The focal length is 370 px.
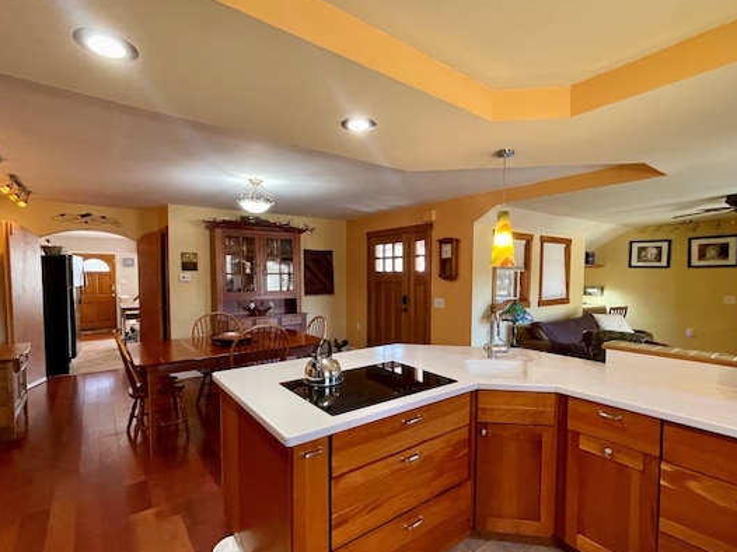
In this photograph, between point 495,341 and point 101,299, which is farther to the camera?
point 101,299

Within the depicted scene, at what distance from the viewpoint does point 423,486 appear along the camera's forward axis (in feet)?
5.21

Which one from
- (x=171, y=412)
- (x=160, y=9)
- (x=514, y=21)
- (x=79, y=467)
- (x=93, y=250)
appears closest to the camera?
(x=160, y=9)

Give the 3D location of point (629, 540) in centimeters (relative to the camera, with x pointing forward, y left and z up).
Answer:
(152, -112, -113)

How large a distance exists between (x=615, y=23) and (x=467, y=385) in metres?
1.53

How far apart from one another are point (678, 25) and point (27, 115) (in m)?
3.15

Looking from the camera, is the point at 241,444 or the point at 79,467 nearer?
the point at 241,444

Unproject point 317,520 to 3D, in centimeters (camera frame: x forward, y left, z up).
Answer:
(125, 18, -86)

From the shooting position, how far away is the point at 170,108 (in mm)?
1660

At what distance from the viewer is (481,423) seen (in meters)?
1.82

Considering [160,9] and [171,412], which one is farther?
[171,412]

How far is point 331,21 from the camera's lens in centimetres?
126

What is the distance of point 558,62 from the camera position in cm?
159

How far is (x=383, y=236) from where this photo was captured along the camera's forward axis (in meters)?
5.72

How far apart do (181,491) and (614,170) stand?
409cm

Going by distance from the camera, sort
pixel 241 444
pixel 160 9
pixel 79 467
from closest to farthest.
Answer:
pixel 160 9 < pixel 241 444 < pixel 79 467

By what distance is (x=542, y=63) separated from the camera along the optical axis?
160 cm

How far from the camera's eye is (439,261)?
4788 millimetres

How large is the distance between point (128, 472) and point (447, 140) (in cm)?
299

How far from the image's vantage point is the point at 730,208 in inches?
174

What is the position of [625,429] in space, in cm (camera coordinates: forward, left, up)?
(154, -109, -66)

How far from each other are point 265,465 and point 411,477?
0.61m

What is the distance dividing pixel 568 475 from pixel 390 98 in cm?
191
